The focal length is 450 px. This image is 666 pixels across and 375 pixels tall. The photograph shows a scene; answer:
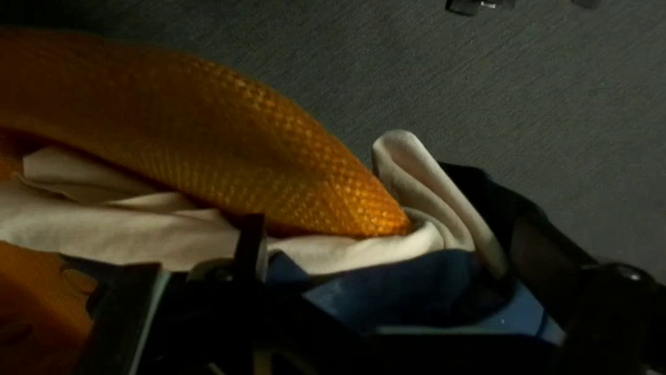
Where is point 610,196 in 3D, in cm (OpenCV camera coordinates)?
(85.5, 2.8, 143.9)

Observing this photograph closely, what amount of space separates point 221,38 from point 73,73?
714mm

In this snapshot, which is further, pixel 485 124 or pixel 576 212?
pixel 576 212

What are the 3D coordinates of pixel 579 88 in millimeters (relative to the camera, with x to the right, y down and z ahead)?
(653, -264, 1232)

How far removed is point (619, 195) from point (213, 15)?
1321mm

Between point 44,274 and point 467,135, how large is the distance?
944 mm

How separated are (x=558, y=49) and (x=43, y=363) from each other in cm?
123.7

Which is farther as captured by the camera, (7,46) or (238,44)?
(238,44)

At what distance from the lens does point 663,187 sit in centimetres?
152.7

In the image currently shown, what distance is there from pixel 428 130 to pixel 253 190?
0.944 m

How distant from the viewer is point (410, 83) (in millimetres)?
1024

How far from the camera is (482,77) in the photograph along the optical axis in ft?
3.589

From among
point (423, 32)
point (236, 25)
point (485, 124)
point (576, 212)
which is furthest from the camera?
point (576, 212)

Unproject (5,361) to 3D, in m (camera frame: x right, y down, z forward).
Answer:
(-0.371, 0.196, 0.500)

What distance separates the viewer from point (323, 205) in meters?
0.184

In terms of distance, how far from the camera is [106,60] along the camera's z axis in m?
0.179

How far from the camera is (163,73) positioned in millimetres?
173

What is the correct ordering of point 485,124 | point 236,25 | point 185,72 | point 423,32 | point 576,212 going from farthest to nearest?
point 576,212
point 485,124
point 423,32
point 236,25
point 185,72

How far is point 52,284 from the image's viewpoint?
0.506 metres

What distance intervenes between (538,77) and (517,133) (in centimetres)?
14.6

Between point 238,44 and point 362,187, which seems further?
point 238,44

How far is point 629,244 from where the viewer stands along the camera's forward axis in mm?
1567

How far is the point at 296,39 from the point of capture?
0.899m
